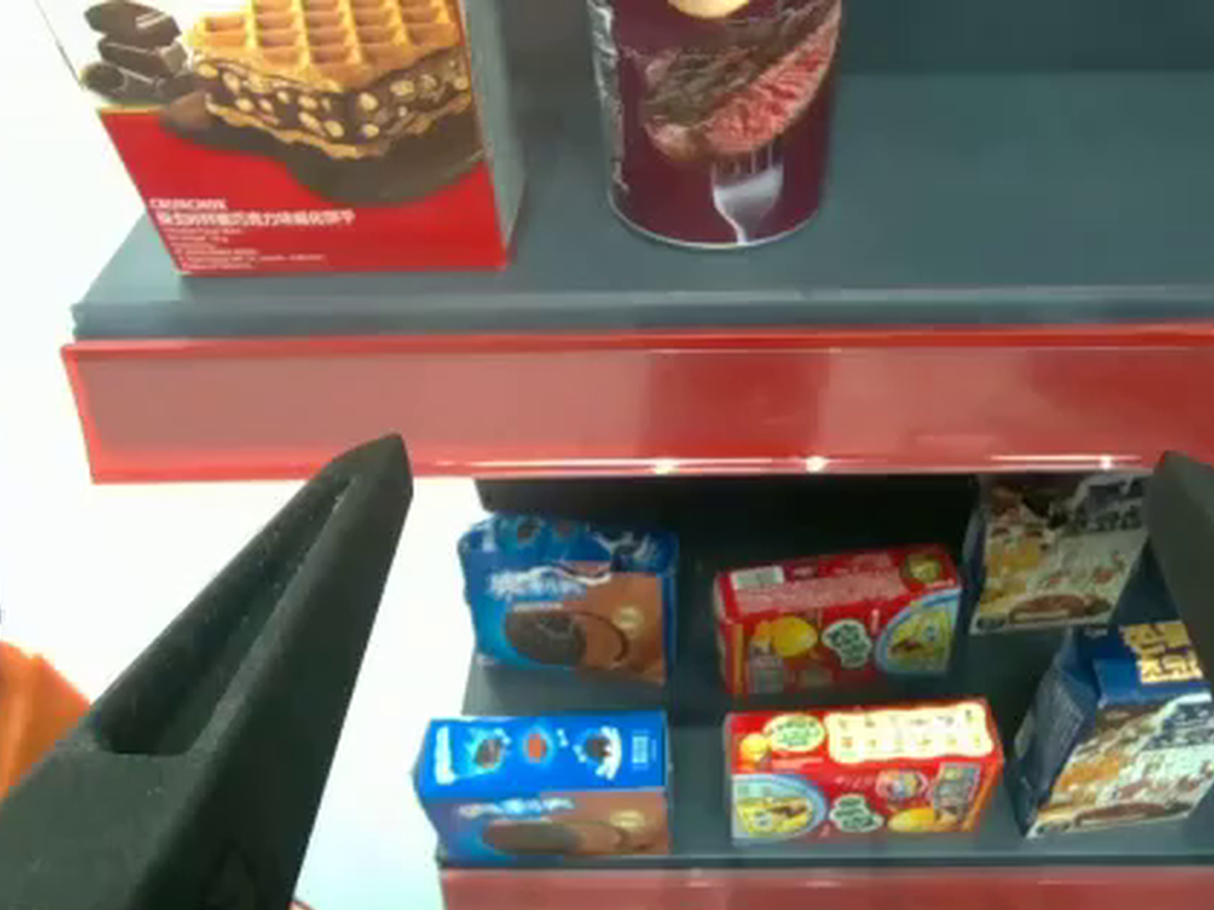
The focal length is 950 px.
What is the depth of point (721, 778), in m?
0.564
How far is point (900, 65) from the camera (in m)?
0.335
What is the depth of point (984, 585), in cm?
59.8
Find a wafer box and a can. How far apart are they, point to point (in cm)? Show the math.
Wafer box: at (302, 114), depth ≈ 23.1 cm
Can: at (712, 67), depth ≈ 22.9 cm
Gap in the image plane ≈ 10.1 cm
Depth gap = 23.1 − 22.9 = 0.2 cm
Total distance = √(gap in the image plane² + depth gap²) = √(10.1² + 0.2²) = 10.1 cm
